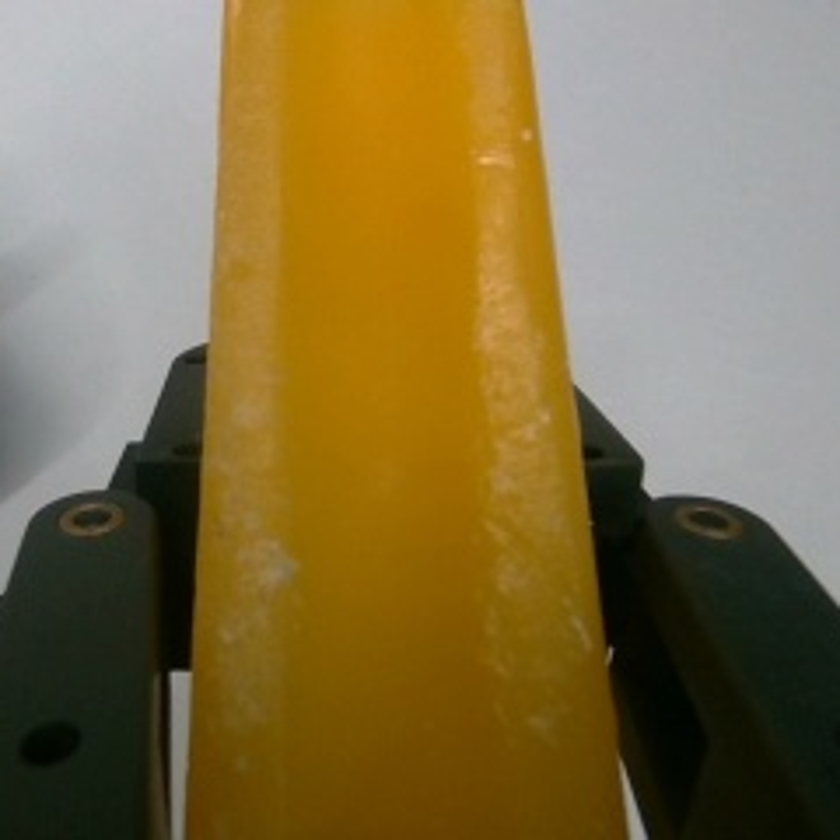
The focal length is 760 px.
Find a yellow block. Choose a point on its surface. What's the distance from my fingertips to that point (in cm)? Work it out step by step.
Where the fingertips would meet: at (341, 387), depth ≈ 10.8 cm
Yellow block: at (404, 705), depth ≈ 6.6 cm
Forward = object depth − fingertip depth = 6.6 − 10.8 = -4.2 cm
Right of the fingertips ≈ 0.4 cm
Down from the fingertips ≈ 2.9 cm
Total distance = √(forward² + right² + down²) = √((-4.2)² + 0.4² + 2.9²) = 5.1 cm
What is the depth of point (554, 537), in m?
0.07
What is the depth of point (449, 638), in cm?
6.8
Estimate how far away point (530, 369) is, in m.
0.08
